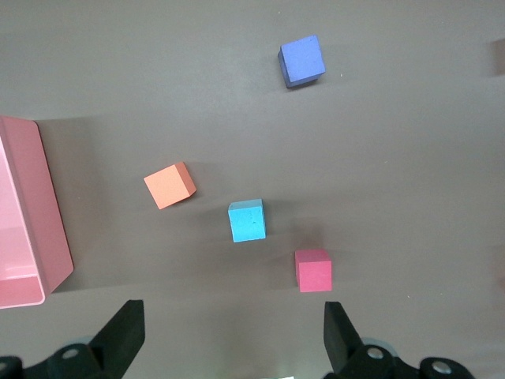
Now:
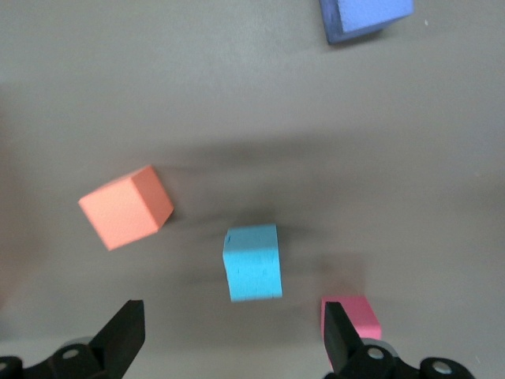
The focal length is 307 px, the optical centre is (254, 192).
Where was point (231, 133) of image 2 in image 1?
[232, 141]
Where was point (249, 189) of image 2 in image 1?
[244, 175]
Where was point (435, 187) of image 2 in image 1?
[361, 171]
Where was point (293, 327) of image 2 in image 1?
[277, 274]
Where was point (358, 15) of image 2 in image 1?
[297, 73]
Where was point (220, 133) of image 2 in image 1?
[225, 141]
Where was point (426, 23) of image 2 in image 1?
[341, 75]
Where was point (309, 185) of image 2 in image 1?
[281, 172]
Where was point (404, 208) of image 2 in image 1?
[342, 185]
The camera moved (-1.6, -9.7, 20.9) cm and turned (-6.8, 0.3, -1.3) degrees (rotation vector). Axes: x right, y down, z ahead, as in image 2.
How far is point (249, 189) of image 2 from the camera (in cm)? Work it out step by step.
Same point in image 1: (244, 175)
Lens distortion: small
Corrected for the turn = (244, 175) rotated by (6.8, -0.3, 1.3) degrees = (243, 138)
Shift in y = 138 - 189 = -51 px
Pixels from centre = 138 - 192 = -54 px
Depth = (focal length × move down - pixels from centre × move ahead) / shift = (307 × (-9.7) - (-54) × 20.9) / (-51) = (-2977.9 - (-1128.6)) / (-51) = -1849.3 / (-51) = 36.3 cm
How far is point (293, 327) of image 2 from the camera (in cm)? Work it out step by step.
Same point in image 1: (277, 274)
Lens distortion: small
Corrected for the turn = (277, 274) rotated by (6.8, -0.3, 1.3) degrees = (273, 236)
Shift in y = 236 - 327 = -91 px
Pixels from centre = 236 - 192 = 44 px
Depth = (focal length × move down - pixels from centre × move ahead) / shift = (307 × (-9.7) - 44 × 20.9) / (-91) = (-2977.9 - 919.6) / (-91) = -3897.5 / (-91) = 42.8 cm
